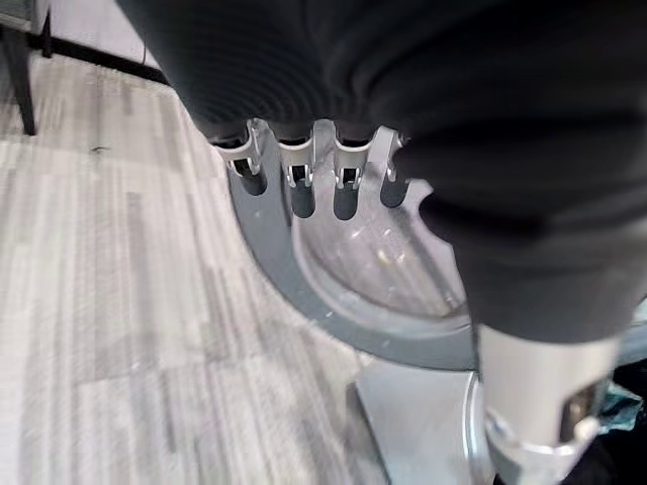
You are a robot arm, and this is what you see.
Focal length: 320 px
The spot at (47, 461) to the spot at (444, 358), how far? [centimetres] roughly 50.9 centimetres
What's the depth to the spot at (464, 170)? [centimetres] Around 5.9 centimetres.
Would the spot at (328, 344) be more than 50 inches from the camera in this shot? no
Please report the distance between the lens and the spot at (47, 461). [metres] Around 0.378 metres.
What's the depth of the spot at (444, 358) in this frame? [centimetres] The spot at (444, 358) sits about 42.3 centimetres away.
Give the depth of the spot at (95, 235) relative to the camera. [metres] It's about 0.583 metres away.
